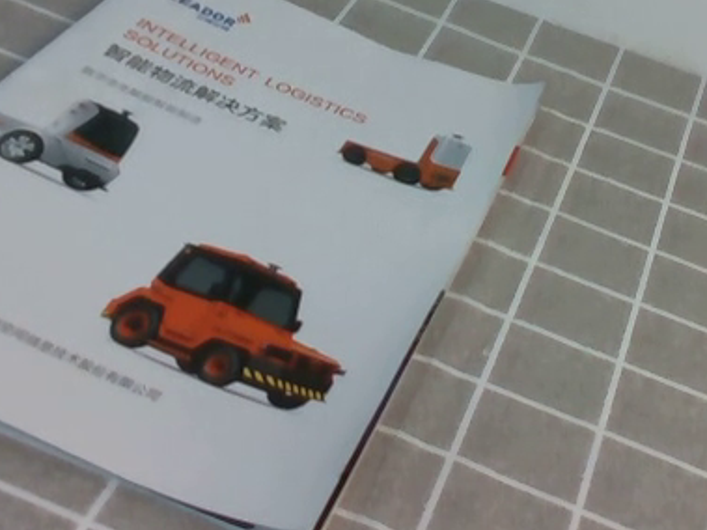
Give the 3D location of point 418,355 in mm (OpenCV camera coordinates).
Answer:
(25, 35, 433)

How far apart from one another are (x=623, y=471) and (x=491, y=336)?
0.074m

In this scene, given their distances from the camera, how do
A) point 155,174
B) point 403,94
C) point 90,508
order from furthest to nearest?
point 403,94 → point 155,174 → point 90,508

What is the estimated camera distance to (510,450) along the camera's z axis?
0.408 metres

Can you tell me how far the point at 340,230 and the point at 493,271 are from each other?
2.63 inches

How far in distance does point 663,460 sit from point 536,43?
0.901 ft

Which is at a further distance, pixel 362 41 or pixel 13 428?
pixel 362 41

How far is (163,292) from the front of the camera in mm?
432

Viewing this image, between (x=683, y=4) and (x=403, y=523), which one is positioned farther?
(x=683, y=4)

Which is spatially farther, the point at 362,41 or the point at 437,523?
the point at 362,41

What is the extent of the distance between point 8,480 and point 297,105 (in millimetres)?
231

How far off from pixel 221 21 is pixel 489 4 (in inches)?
6.22

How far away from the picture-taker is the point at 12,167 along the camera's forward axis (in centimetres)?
46.4

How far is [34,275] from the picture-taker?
42.7 centimetres

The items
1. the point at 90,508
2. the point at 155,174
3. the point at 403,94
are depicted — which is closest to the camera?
the point at 90,508

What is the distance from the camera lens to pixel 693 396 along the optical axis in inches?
17.46

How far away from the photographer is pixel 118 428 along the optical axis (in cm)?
38.6

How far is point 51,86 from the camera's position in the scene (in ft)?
1.653

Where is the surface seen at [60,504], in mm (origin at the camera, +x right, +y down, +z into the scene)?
(-90, 74, 363)

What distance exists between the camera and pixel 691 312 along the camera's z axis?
0.479 m

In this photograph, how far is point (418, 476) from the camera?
0.393 metres

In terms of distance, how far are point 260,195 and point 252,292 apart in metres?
0.057

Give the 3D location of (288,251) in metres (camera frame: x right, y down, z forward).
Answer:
(-0.026, -0.006, 0.461)
